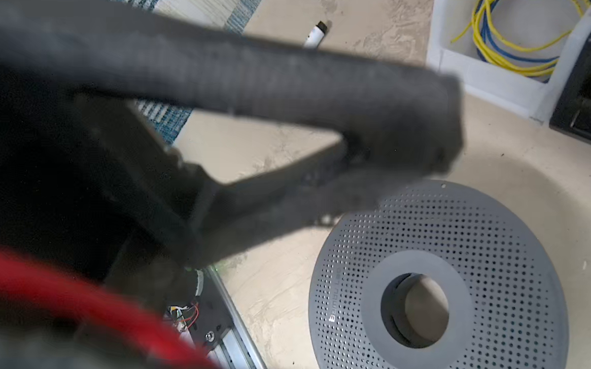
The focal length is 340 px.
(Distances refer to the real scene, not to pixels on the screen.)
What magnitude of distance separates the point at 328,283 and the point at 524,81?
228 millimetres

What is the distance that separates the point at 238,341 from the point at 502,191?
1.162ft

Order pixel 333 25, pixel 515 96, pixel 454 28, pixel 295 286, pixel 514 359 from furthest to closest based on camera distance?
pixel 333 25 → pixel 295 286 → pixel 454 28 → pixel 515 96 → pixel 514 359

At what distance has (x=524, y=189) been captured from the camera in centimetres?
29.2

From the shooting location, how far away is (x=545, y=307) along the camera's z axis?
0.210m

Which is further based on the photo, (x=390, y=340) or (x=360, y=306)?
(x=360, y=306)

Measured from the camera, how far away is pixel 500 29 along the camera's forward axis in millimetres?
331

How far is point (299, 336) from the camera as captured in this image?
39.0cm

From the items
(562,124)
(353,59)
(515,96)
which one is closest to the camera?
(353,59)

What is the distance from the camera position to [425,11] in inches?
15.81

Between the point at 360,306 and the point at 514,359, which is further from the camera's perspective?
the point at 360,306

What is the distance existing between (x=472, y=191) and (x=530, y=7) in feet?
0.617

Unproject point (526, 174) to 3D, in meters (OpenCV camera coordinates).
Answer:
(0.205, -0.008, 0.295)

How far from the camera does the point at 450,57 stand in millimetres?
320

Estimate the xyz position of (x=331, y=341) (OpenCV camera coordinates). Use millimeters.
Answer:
(32, 132, 293)

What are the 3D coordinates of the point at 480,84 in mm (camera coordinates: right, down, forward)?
(164, -82, 305)

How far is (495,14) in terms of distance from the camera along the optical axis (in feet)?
1.103

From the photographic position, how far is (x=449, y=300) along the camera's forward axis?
0.808 feet

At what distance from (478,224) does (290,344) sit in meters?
0.254

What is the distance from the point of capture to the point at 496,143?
1.041 feet

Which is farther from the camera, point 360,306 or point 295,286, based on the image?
point 295,286

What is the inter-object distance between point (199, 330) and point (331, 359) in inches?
10.46

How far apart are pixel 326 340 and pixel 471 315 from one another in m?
0.124
